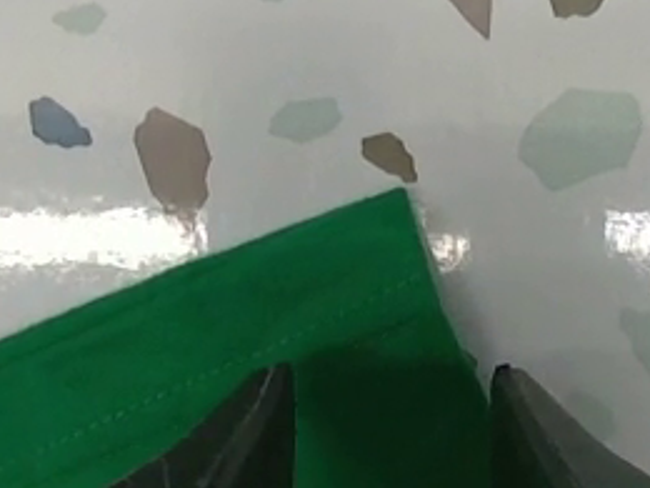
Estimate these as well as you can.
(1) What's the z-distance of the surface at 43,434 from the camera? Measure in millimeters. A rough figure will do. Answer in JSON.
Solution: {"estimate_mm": 168}
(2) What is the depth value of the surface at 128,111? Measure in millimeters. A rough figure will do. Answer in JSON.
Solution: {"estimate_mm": 165}
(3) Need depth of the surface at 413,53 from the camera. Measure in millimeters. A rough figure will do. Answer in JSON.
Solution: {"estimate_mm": 157}
